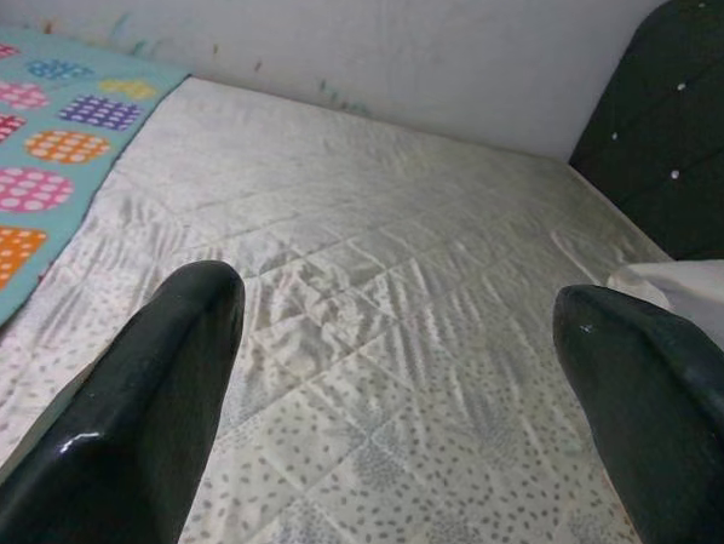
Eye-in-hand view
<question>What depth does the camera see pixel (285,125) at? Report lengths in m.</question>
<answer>1.228</answer>
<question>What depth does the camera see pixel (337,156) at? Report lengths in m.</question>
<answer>1.148</answer>
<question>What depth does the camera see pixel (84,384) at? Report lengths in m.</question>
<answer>0.064</answer>
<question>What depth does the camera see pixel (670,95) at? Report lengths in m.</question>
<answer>1.251</answer>
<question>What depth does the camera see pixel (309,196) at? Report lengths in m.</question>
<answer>0.952</answer>
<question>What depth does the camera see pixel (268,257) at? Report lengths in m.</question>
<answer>0.755</answer>
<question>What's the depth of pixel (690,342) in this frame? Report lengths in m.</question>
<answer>0.072</answer>
